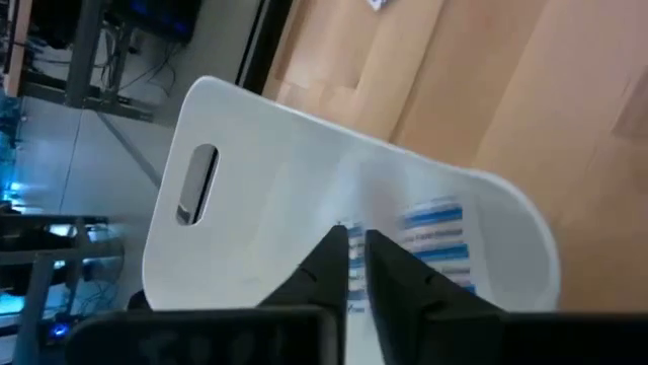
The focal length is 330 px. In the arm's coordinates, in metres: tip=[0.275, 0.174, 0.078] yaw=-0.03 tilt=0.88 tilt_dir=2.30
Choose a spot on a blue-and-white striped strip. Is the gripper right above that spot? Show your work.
Blue-and-white striped strip: pixel (436, 235)
Going straight down, the gripper lands at: (439, 250)
Gap right in the picture ≈ -0.001 m
Gap up in the picture ≈ 0.007 m
Picture right, in the arm's axes = (cos(yaw), sin(yaw)) = (cos(-0.03), sin(-0.03)) = (1.000, -0.030)
Picture up, in the arm's axes = (-sin(yaw), cos(yaw)) = (0.030, 1.000)
Move = gap right × picture right + gap up × picture up = -0.001 × (1.000, -0.030) + 0.007 × (0.030, 1.000) = (-0.001, 0.007) m
New position = tip + move = (0.275, 0.174) + (-0.001, 0.007) = (0.274, 0.181) m
Length of the move = √((-0.001)² + 0.007²) = 0.007 m
Lined up (within 0.02 m)? 0.007 < 0.02, so yes
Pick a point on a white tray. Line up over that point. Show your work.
White tray: pixel (253, 173)
Going straight down, the gripper lands at: (439, 250)
Gap right in the picture ≈ -0.115 m
Gap up in the picture ≈ 0.054 m
Picture right, in the arm's axes = (cos(yaw), sin(yaw)) = (cos(-0.03), sin(-0.03)) = (1.000, -0.030)
Picture up, in the arm's axes = (-sin(yaw), cos(yaw)) = (0.030, 1.000)
Move = gap right × picture right + gap up × picture up = -0.115 × (1.000, -0.030) + 0.054 × (0.030, 1.000) = (-0.113, 0.057) m
New position = tip + move = (0.275, 0.174) + (-0.113, 0.057) = (0.162, 0.231) m
Length of the move = √((-0.113)² + 0.057²) = 0.127 m
Lined up to begin with (within 0.02 m)? 0.127 ≥ 0.02, so no
